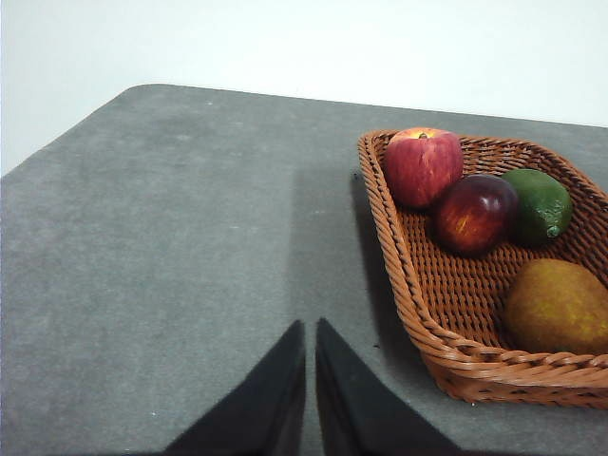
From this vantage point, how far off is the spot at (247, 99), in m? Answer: Somewhere near 0.671 m.
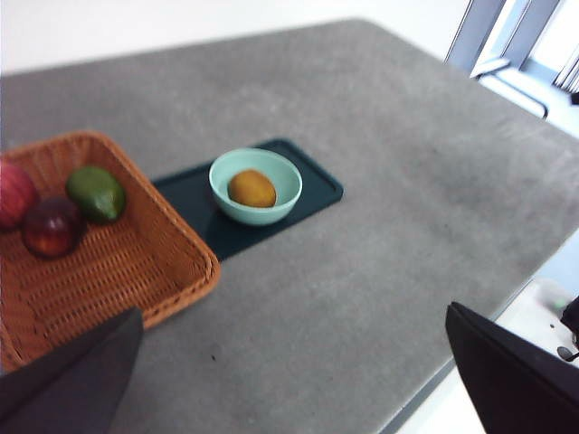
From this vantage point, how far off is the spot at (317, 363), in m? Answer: Somewhere near 0.433 m.
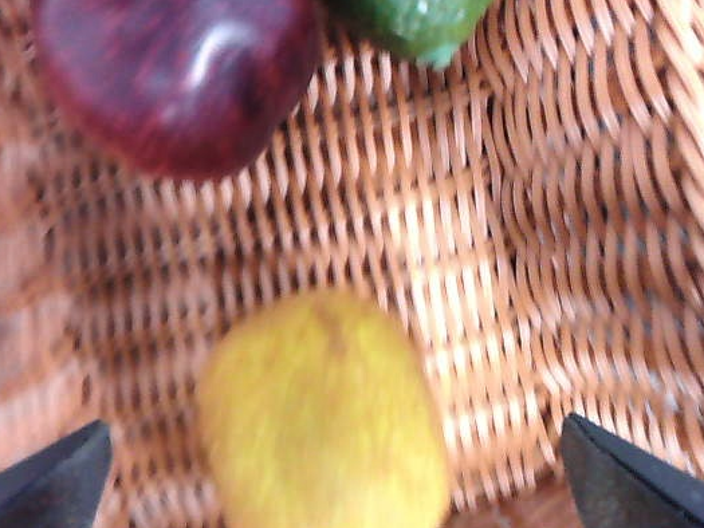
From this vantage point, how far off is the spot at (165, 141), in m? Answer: Somewhere near 0.128 m.
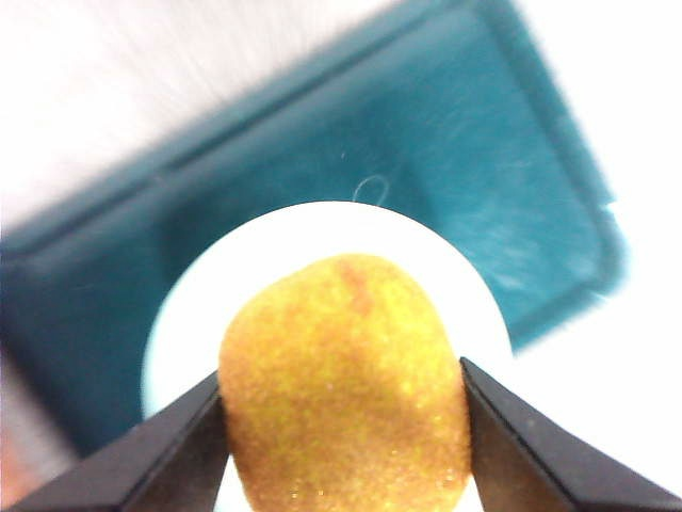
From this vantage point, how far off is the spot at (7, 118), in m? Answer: Somewhere near 0.216 m.
